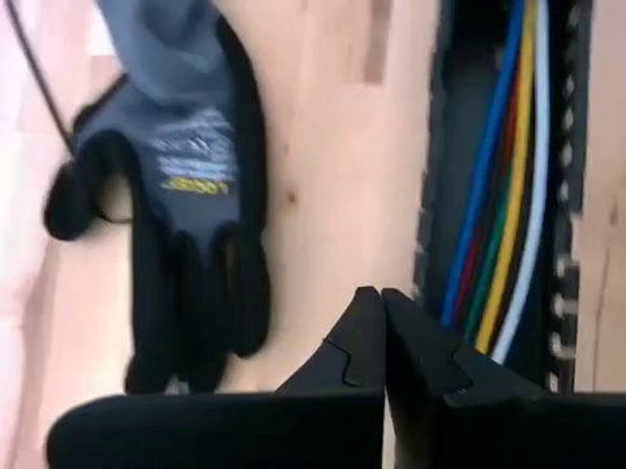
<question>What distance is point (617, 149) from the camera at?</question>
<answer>17.0 cm</answer>
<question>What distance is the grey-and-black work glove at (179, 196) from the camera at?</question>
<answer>21.2 cm</answer>
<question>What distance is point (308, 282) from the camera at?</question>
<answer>20.2 cm</answer>
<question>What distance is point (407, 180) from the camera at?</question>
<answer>19.5 cm</answer>
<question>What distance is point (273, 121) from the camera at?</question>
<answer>21.9 cm</answer>
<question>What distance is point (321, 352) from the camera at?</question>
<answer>7.1 cm</answer>
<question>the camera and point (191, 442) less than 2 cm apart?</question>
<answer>nope</answer>
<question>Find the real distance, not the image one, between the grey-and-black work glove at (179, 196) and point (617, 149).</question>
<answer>20.0 cm</answer>
